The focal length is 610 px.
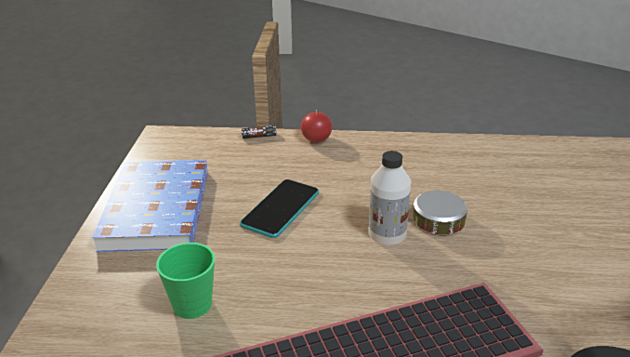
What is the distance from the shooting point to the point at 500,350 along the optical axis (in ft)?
2.528

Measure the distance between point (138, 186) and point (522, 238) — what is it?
644mm

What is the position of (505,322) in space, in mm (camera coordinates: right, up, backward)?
(248, -186, -809)

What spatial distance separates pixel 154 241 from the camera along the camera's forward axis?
95.4 centimetres

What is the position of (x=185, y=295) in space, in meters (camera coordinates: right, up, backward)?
(-0.170, -0.153, -0.805)

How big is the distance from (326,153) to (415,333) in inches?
19.24

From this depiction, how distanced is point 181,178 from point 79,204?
1.778 metres

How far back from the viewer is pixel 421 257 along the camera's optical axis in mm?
942

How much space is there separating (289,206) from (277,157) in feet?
0.583

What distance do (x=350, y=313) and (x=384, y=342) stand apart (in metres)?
0.078

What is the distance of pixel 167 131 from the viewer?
128.5 cm

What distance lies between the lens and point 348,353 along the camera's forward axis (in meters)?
0.766

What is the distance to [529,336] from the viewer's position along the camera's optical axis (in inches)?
31.23

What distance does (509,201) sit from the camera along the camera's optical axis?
1064mm

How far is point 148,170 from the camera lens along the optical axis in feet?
3.623

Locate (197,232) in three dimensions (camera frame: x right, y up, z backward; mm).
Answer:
(-191, -88, -997)

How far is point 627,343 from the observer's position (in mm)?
801
